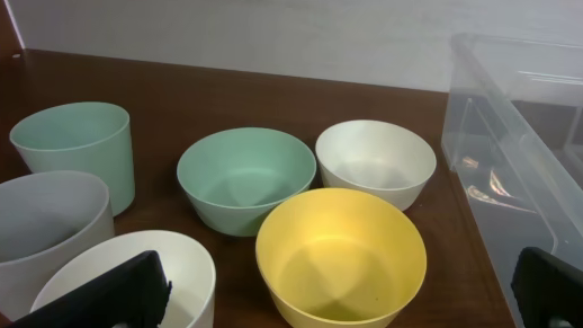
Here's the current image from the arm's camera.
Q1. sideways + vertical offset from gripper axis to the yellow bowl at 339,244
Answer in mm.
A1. 4 millimeters to the left / 142 millimeters down.

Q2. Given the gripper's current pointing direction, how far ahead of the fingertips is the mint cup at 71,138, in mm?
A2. ~209 millimeters.

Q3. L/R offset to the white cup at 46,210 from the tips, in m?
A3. 0.196 meters to the left.

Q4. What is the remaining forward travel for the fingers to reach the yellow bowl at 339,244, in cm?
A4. ~16.6 centimeters.

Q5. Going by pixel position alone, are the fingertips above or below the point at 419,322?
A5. Above.

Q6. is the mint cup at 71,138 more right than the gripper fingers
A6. No.

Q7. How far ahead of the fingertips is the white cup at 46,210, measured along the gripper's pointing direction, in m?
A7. ~0.122 meters.

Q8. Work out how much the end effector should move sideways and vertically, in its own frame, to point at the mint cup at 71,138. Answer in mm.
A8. 235 millimeters to the left / 64 millimeters down.

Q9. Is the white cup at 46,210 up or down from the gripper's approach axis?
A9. Down.

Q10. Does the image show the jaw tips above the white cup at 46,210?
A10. No.

